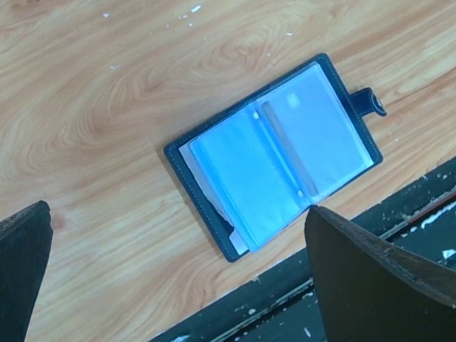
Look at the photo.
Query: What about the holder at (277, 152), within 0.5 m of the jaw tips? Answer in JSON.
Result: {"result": true}
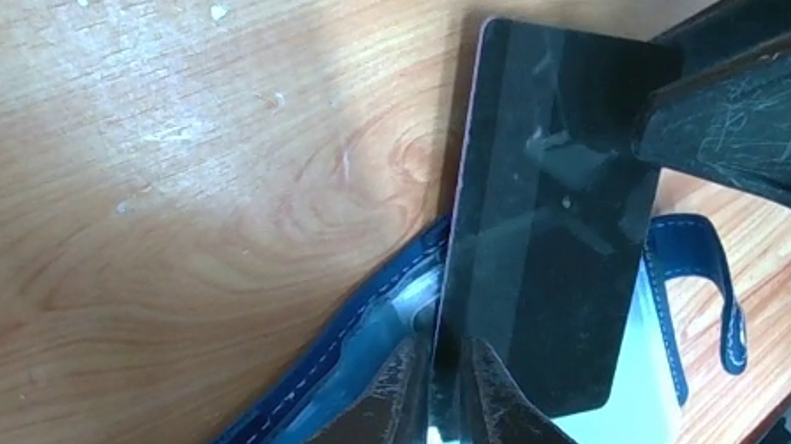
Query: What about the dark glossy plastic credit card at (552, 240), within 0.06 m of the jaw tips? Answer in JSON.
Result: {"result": true}
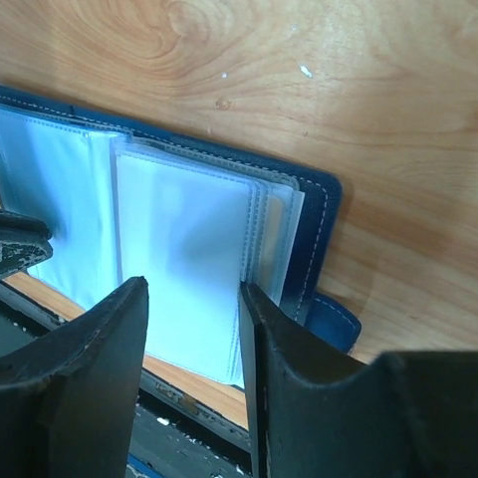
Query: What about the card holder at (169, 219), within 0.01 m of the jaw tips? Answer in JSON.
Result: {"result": false}
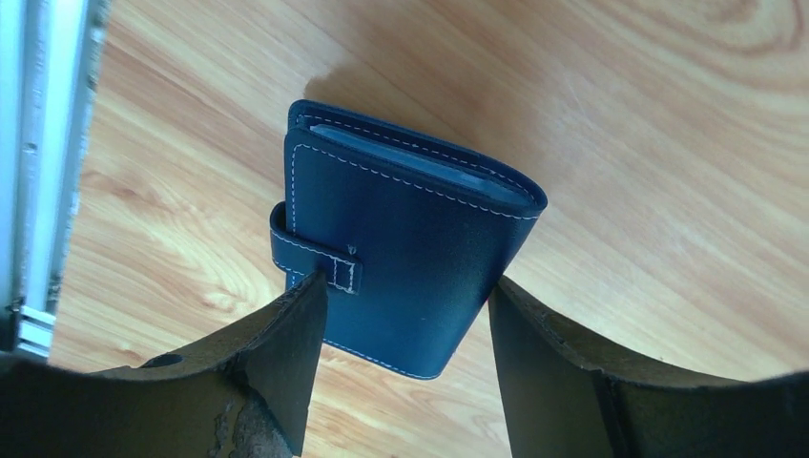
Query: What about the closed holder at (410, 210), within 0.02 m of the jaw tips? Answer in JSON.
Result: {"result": false}
